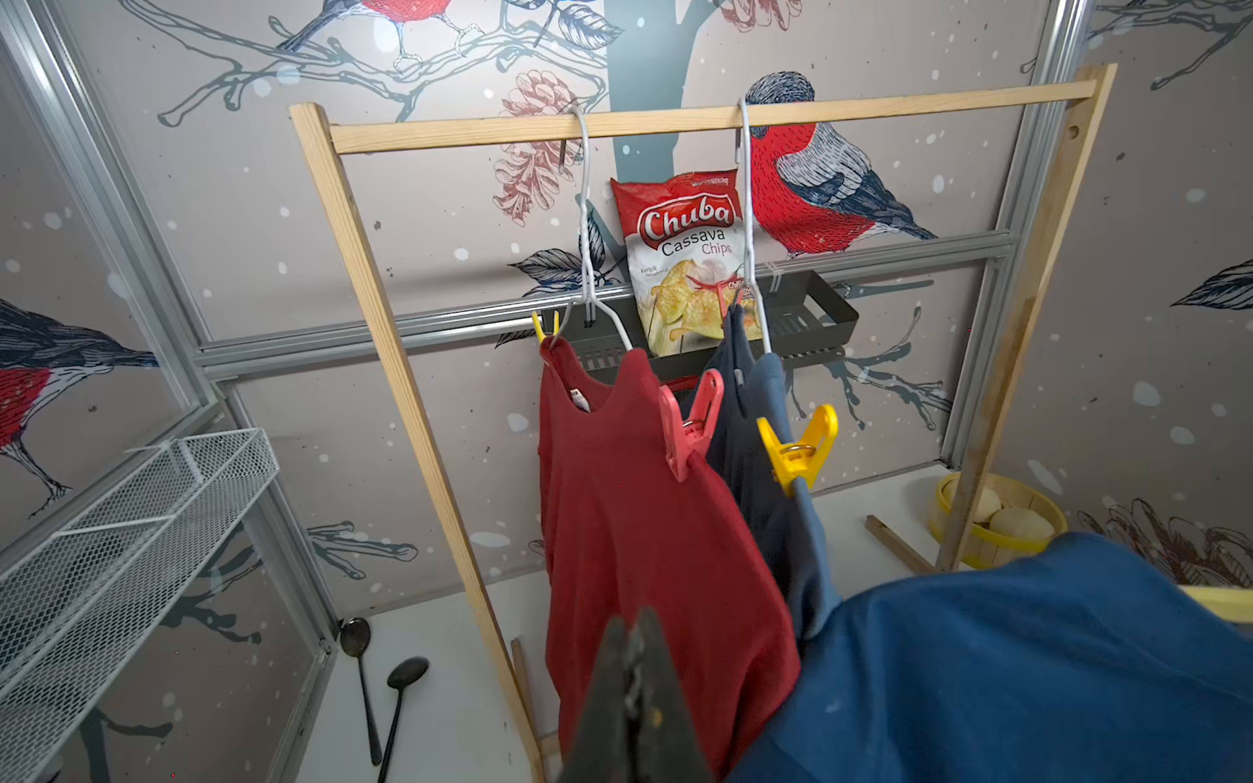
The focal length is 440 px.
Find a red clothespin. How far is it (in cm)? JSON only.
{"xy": [689, 433], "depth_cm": 19.2}
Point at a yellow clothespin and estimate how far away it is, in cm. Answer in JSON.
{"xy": [798, 458], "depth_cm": 18.6}
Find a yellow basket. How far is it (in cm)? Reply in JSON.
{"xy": [989, 547], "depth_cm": 65.2}
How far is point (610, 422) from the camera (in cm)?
27.3
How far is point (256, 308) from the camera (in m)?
0.530
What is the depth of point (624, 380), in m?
0.243
